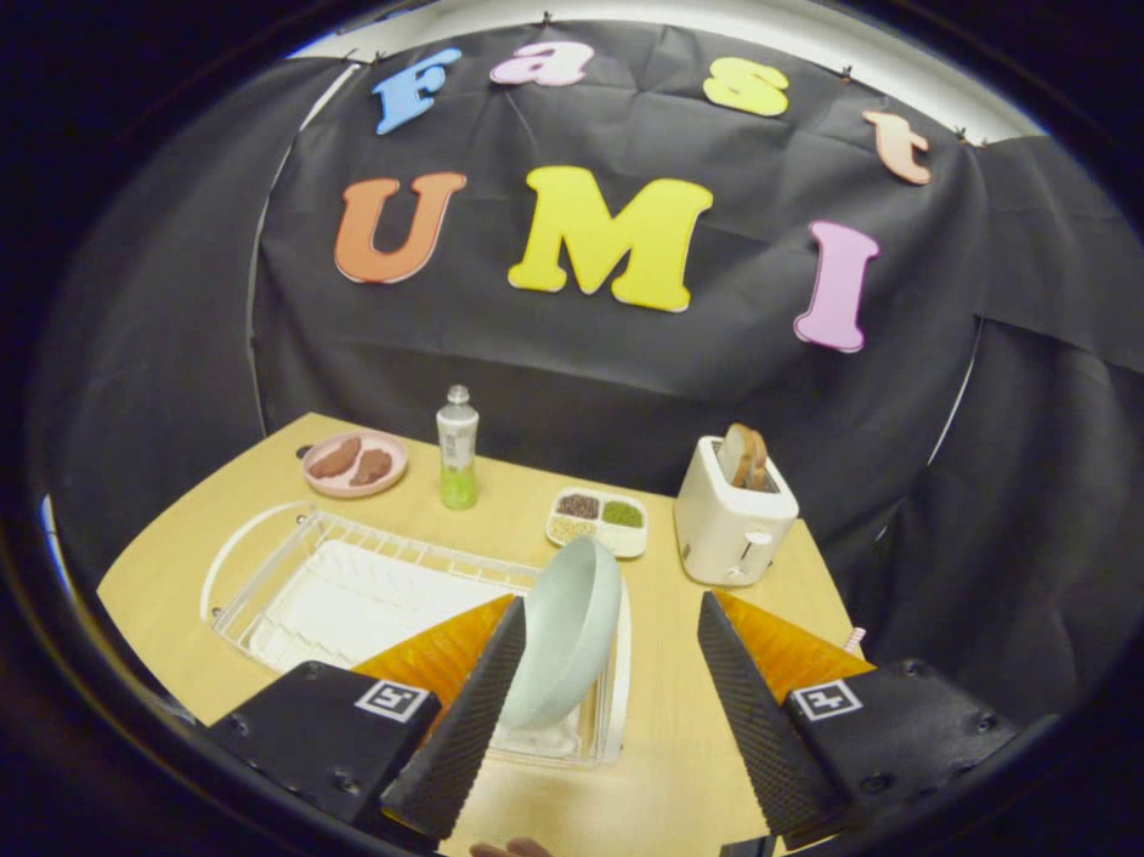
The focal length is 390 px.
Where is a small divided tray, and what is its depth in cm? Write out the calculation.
Pixel: (588, 514)
Edges: (549, 511), (646, 531)
Size in the image = √((646 - 549)² + (531 - 511)²) = 99 px
Actual size ≈ 16.3 cm
Depth = focal length · actual size / size in the image = 390 · 16.3 / 99 = 64.2 cm
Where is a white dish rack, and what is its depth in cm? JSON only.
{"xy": [350, 586], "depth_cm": 37.1}
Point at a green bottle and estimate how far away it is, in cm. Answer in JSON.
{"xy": [458, 416], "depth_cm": 53.3}
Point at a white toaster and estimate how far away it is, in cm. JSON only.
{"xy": [734, 520], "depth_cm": 49.5}
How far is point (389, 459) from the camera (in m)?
0.650
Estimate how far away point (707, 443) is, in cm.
64.0
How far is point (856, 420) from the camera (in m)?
0.767
